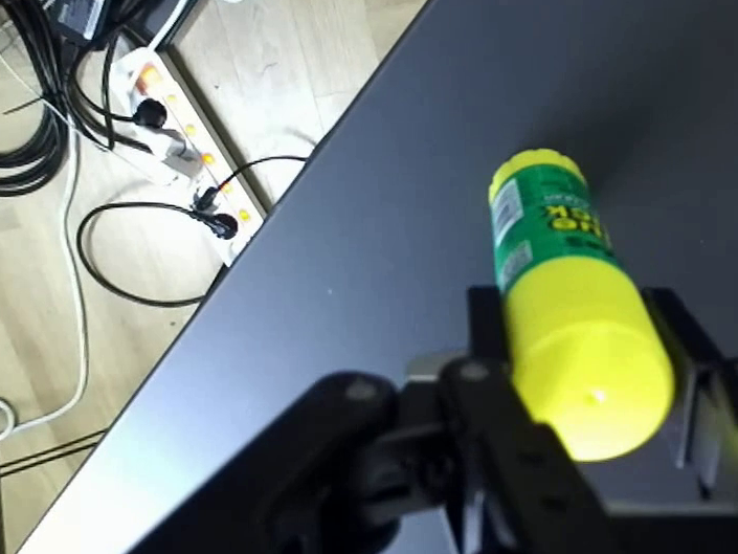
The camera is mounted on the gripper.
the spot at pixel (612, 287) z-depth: 147mm
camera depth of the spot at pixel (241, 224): 1046mm
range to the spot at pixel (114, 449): 309mm
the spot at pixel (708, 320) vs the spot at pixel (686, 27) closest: the spot at pixel (686, 27)
